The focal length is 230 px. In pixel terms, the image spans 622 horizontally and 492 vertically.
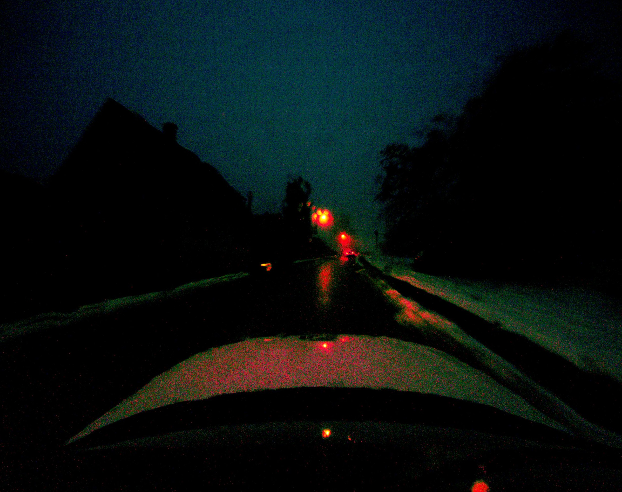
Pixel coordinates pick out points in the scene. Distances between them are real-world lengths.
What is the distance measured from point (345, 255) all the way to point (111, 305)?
139 ft

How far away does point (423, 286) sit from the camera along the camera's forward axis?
7.47 metres

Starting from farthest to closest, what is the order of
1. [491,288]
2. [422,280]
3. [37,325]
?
[422,280] → [491,288] → [37,325]

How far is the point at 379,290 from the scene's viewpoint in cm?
762

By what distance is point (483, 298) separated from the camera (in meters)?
5.39

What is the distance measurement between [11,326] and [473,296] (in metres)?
9.45

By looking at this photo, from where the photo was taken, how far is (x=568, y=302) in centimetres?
517

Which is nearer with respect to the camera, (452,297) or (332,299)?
(452,297)

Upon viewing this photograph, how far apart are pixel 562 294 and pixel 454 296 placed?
3.03 m

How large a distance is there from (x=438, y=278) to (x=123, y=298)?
1052cm

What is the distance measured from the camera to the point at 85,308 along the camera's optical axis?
5.77m

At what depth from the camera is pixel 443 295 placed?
620 centimetres

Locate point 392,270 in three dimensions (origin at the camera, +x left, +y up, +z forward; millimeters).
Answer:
(-4480, -1263, 12637)

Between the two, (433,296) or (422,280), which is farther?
(422,280)

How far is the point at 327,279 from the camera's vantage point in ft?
36.6

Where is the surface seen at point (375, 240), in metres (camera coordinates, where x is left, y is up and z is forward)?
(-4.76, 0.44, 16.92)

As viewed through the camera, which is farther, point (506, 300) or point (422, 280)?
point (422, 280)

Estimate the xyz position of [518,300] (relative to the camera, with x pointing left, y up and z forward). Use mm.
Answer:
(-4632, -1189, 5120)

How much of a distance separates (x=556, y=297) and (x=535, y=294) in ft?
1.27

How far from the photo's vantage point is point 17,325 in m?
4.55

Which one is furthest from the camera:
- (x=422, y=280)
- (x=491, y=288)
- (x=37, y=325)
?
(x=422, y=280)

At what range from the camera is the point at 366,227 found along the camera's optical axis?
1707 cm

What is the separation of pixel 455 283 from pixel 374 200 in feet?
21.8
